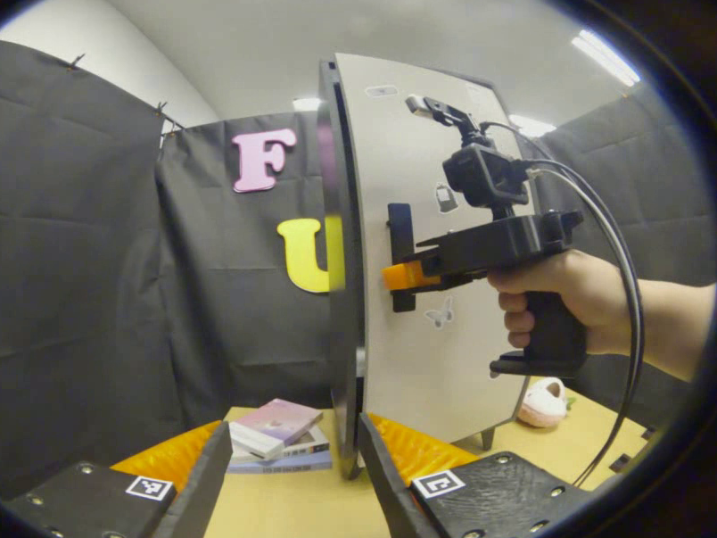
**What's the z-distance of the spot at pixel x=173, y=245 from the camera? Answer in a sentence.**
The depth is 98.7 cm.

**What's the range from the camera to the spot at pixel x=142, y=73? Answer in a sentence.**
The camera is 113.6 cm from the spot at pixel x=142, y=73.

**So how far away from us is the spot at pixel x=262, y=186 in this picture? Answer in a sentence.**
I'd estimate 113.0 cm.

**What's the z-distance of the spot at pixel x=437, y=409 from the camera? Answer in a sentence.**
The spot at pixel x=437, y=409 sits about 47.9 cm away.

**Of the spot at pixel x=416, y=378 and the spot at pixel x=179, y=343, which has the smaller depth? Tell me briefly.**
Going with the spot at pixel x=416, y=378.

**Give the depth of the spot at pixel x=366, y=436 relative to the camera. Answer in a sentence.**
Its depth is about 12.1 cm.

